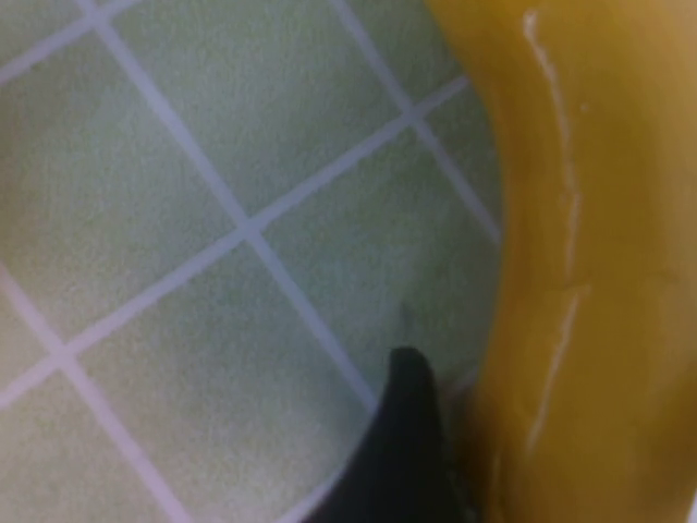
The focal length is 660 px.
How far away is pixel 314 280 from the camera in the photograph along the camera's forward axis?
0.128 m

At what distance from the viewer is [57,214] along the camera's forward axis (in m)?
0.123

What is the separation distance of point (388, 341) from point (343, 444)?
2.1 cm

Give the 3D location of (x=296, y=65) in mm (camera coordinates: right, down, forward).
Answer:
(-10, -42, 132)

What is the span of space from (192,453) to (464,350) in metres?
0.056

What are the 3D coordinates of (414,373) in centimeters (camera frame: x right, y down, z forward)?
(1.1, 1.6, 10.6)

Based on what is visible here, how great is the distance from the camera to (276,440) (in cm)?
12.4

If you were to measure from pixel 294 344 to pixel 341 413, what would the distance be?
1.6cm

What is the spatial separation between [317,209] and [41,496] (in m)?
0.072

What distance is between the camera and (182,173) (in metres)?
0.127

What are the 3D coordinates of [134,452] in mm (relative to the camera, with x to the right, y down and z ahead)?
(-38, 32, 120)

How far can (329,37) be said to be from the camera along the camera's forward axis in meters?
0.134

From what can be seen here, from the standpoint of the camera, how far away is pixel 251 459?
123 millimetres

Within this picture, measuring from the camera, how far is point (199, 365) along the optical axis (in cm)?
12.3

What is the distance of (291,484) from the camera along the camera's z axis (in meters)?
0.123

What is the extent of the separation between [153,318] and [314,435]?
0.037 m

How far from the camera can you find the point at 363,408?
127 millimetres
